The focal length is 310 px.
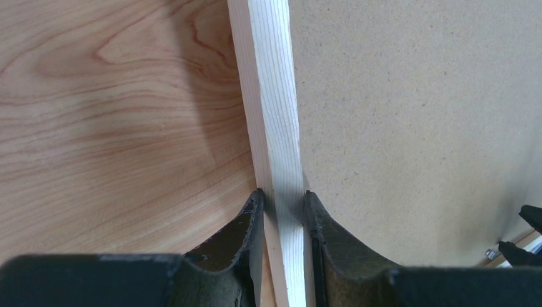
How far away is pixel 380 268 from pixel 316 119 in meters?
0.105

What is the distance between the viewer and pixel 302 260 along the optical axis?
6.45 inches

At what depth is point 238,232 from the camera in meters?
0.093

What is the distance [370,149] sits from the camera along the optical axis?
0.605ft

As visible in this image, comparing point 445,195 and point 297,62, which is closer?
point 297,62

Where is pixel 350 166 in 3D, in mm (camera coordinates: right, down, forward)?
(48, 8, 182)

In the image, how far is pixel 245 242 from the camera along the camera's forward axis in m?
0.086

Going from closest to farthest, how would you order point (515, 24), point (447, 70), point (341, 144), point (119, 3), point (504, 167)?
point (119, 3) → point (341, 144) → point (447, 70) → point (515, 24) → point (504, 167)

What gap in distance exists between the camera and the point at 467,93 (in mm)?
212

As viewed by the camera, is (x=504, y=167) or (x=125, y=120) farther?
(x=504, y=167)

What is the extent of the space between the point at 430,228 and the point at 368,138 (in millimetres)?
122

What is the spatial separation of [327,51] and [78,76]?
0.357ft

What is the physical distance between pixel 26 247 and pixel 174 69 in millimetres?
99

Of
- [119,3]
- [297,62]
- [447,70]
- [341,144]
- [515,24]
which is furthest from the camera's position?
[515,24]

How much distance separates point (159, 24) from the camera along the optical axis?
0.437 feet

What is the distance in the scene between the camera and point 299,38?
143mm

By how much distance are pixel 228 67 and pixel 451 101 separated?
0.155 m

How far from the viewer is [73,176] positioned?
5.31 inches

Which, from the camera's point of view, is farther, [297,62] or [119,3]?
[297,62]

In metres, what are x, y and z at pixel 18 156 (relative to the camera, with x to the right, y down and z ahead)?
(-0.099, 0.001, 0.125)

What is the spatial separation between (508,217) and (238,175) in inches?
12.52

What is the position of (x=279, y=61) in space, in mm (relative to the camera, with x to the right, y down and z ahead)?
(4, -37, 127)

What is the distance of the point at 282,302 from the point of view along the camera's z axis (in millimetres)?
182
